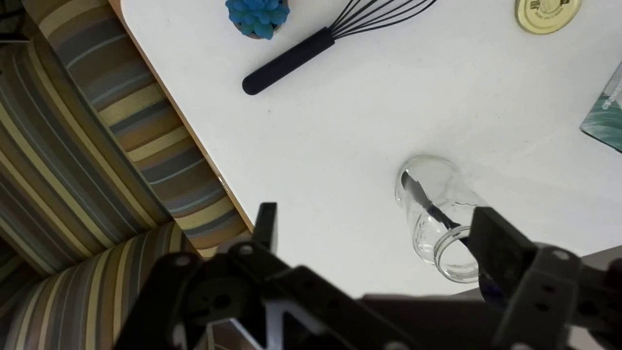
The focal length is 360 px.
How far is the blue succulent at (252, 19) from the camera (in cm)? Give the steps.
Real size ≈ 5.6 cm
Endpoints: (230, 19), (285, 19)
Size in the image = 285 - 230 = 55 px
Depth = focal length × real size / size in the image = 360 × 5.6 / 55 = 36.7 cm
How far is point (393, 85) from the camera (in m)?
0.44
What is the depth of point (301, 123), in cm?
46.8
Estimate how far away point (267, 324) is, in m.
0.10
